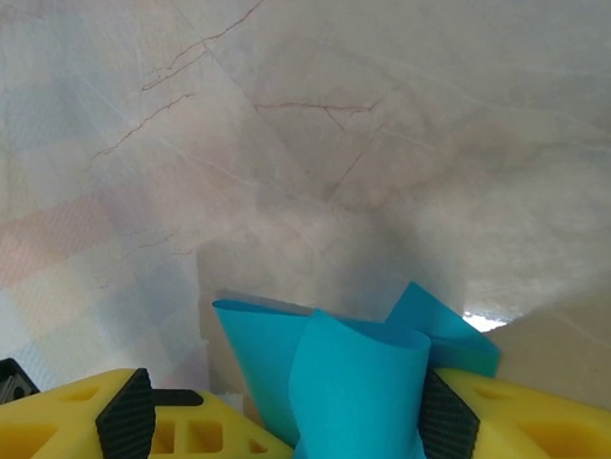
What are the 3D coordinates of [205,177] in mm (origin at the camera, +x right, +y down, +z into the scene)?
(-24, -13, 115)

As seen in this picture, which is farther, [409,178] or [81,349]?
[81,349]

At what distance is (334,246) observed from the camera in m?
0.096

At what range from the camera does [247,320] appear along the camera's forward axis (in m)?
0.125

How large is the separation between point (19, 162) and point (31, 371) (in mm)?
245

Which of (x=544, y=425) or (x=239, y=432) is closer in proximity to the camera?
(x=544, y=425)

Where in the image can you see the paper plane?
(365, 399)

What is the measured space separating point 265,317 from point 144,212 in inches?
2.05

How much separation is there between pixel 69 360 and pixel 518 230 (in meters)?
0.278

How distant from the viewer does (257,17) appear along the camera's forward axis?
84 millimetres

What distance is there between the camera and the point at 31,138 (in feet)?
0.584

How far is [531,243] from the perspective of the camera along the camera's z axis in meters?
0.071

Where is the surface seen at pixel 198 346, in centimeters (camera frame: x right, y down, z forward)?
(-3.5, 3.8, 15.6)

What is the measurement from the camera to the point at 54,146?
167 millimetres

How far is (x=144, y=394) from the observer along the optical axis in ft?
0.291

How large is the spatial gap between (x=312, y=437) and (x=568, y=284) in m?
0.061

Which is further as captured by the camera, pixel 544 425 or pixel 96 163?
pixel 96 163

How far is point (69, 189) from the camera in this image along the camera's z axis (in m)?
0.174
